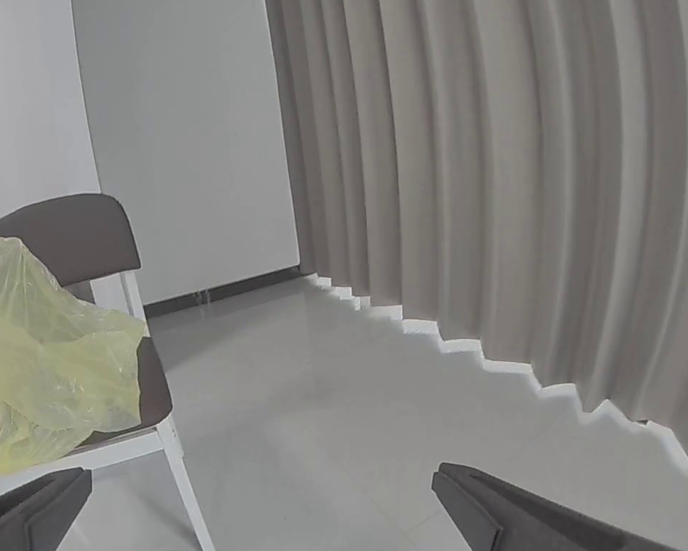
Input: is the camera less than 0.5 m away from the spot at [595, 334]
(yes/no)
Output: No
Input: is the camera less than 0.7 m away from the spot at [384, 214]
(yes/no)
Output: No
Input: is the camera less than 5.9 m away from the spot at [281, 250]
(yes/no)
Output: Yes
